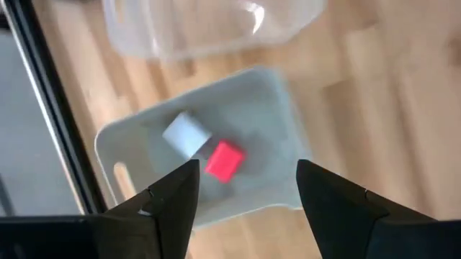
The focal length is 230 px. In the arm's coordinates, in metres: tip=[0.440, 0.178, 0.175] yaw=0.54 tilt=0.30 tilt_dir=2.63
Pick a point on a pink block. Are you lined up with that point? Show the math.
Pink block: at (224, 160)
Where the gripper would land: (263, 134)
Gap right in the image ~ -0.045 m
Gap up in the image ~ -0.029 m
Image right, in the arm's axes = (cos(yaw), sin(yaw)) = (cos(0.54), sin(0.54)) = (0.858, 0.514)
Image up, in the arm's axes = (-sin(yaw), cos(yaw)) = (-0.514, 0.858)
Move = gap right * image right + gap up * image up = -0.045 * (0.858, 0.514) + (-0.029) * (-0.514, 0.858) = (-0.024, -0.048) m
Goal = tip + move = (0.440, 0.178) + (-0.024, -0.048) = (0.416, 0.130) m
Distance to move = sqrt((-0.024)**2 + (-0.048)**2) = 0.054 m
Lined up (within 0.02 m)? 0.054 >= 0.02, so no
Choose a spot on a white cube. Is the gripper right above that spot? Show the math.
White cube: at (186, 134)
Where the gripper would land: (263, 134)
Gap right in the image ~ -0.089 m
Gap up in the image ~ 0.001 m
Image right, in the arm's axes = (cos(yaw), sin(yaw)) = (cos(0.54), sin(0.54)) = (0.858, 0.514)
Image up, in the arm's axes = (-sin(yaw), cos(yaw)) = (-0.514, 0.858)
Move = gap right * image right + gap up * image up = -0.089 * (0.858, 0.514) + 0.001 * (-0.514, 0.858) = (-0.077, -0.045) m
Goal = tip + move = (0.440, 0.178) + (-0.077, -0.045) = (0.363, 0.133) m
Distance to move = sqrt((-0.077)**2 + (-0.045)**2) = 0.089 m
Lined up (within 0.02 m)? 0.089 >= 0.02, so no
